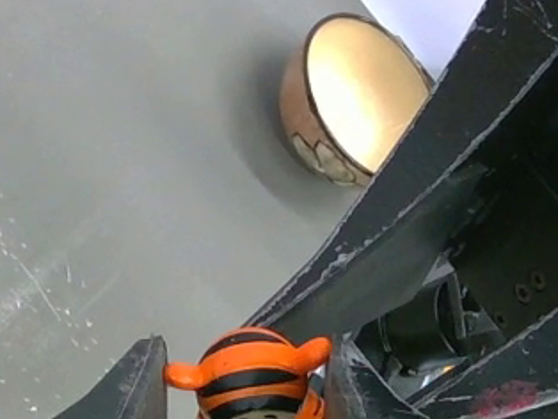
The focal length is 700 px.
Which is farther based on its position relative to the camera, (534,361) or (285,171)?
(285,171)

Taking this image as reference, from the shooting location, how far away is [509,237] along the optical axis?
0.522ft

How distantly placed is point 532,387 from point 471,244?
4.5 cm

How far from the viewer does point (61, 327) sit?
377 millimetres

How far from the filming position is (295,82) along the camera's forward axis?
480 millimetres

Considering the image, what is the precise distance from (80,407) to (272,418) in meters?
0.05

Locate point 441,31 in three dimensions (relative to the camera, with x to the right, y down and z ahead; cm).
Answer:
(15.5, -17.0, 69.1)

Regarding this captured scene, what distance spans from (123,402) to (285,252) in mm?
393

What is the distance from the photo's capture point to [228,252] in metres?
0.46

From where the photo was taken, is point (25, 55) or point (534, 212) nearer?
point (534, 212)

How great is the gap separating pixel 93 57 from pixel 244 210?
0.14 metres

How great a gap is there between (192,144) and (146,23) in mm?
90

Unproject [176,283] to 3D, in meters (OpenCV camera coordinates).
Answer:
(-0.064, 0.046, 0.432)

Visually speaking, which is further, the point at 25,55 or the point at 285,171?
the point at 285,171

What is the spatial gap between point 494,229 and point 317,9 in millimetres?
474

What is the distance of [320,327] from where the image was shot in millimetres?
164

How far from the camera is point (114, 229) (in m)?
0.42

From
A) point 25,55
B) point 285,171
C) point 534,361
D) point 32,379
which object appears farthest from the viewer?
point 285,171

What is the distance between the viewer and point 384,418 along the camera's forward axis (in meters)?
0.10

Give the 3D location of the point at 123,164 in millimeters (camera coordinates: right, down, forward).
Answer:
(-98, -28, 436)

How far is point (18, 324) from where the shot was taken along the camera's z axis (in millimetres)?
363

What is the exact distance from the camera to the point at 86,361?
1.245ft

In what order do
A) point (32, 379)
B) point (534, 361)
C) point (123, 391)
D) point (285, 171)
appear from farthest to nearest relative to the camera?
point (285, 171) > point (32, 379) > point (534, 361) > point (123, 391)
